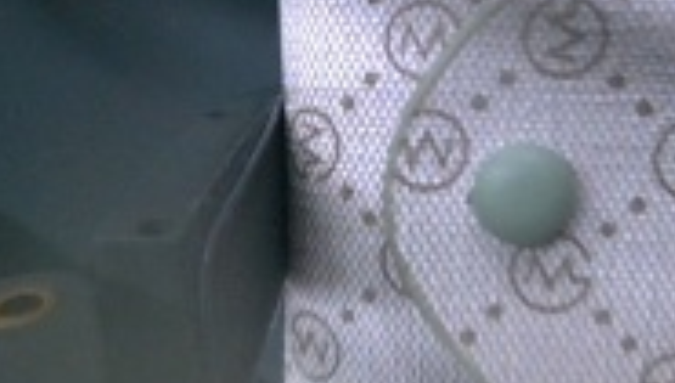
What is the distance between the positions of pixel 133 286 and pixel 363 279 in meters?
0.02

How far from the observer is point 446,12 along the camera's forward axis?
0.07m

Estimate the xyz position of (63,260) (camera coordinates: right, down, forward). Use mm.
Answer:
(-62, 15, 198)

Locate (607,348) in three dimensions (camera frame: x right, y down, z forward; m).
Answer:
(0.025, 0.014, 0.072)

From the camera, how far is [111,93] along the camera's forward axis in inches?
7.40

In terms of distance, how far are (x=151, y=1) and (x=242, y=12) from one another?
0.087 ft

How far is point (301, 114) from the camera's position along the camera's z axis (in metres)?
0.08

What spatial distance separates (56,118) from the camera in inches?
7.83

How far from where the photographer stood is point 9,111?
0.684 ft

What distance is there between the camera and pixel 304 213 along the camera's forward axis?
3.23 inches

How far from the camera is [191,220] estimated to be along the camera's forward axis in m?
0.07

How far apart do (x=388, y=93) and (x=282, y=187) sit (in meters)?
0.02

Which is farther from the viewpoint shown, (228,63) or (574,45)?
(228,63)

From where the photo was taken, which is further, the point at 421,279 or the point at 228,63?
the point at 228,63

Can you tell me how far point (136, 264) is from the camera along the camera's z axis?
67 mm

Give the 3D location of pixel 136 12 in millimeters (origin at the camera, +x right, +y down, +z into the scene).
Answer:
(-44, -40, 183)

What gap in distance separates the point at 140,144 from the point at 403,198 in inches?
4.72

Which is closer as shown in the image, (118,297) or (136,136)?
(118,297)

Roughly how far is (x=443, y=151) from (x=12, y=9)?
168 millimetres

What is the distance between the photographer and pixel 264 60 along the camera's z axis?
0.534 ft
